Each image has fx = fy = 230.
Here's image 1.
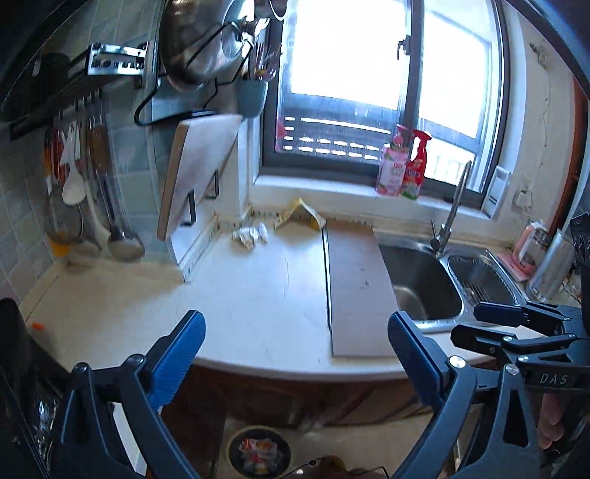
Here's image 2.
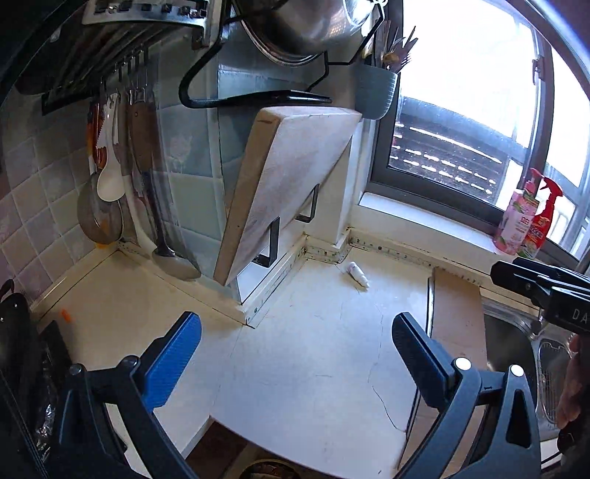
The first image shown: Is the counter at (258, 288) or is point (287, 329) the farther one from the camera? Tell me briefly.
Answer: Probably the counter at (258, 288).
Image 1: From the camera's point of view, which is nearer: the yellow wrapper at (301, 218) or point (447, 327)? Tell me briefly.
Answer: Looks like point (447, 327).
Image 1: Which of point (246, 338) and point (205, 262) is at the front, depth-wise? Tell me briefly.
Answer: I'd say point (246, 338).
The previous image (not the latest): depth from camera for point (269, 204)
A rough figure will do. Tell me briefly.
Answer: Maybe 791 millimetres.
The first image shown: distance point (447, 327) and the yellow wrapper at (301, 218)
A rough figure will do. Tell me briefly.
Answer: I'd say 581 millimetres.
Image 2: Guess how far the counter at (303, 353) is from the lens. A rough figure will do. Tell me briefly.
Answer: It's roughly 370 millimetres from the lens.
